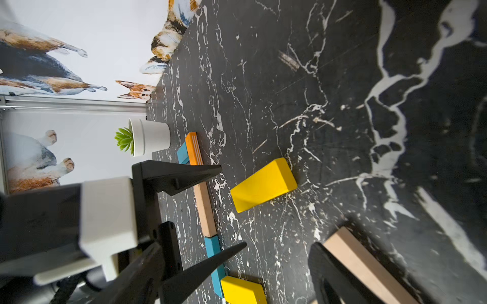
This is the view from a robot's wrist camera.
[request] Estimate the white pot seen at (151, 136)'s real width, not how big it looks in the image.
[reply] 87 mm, roughly.
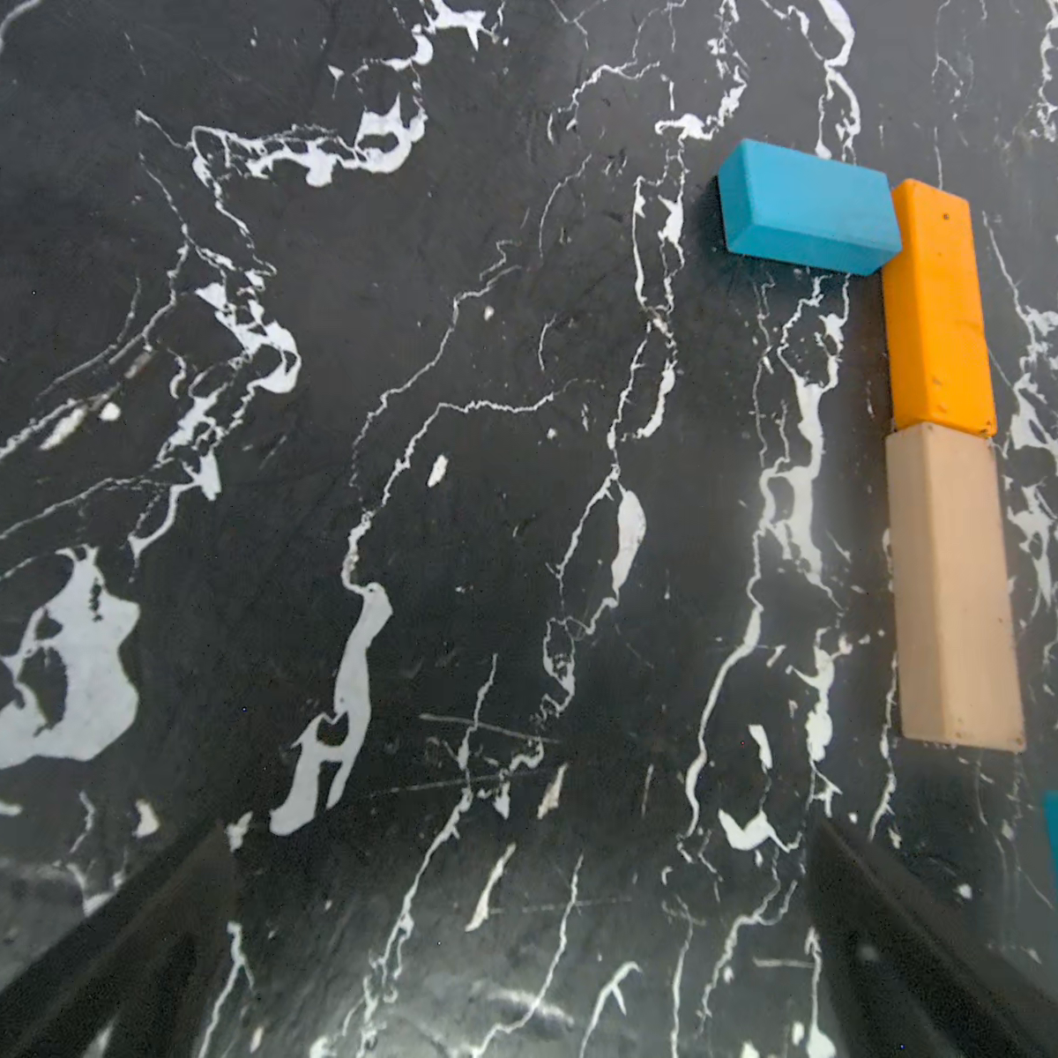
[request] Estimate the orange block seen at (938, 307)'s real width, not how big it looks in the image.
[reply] 33 mm, roughly.
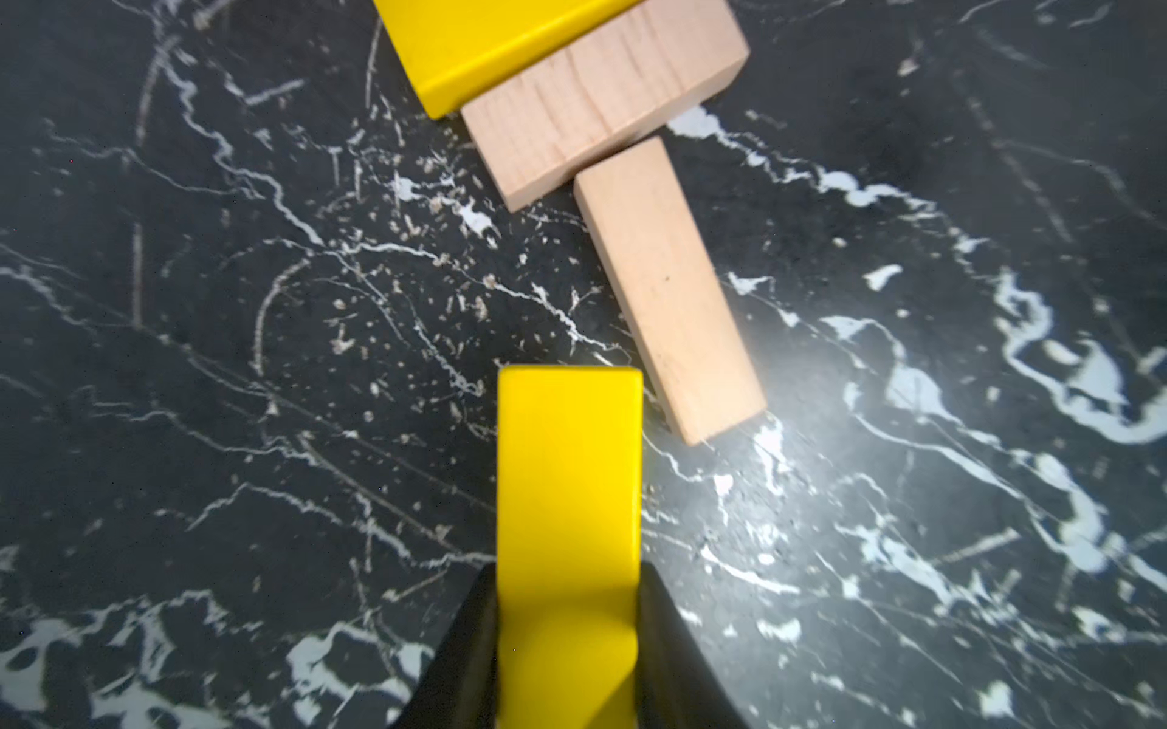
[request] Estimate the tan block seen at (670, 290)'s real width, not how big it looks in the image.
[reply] 27 mm, roughly.
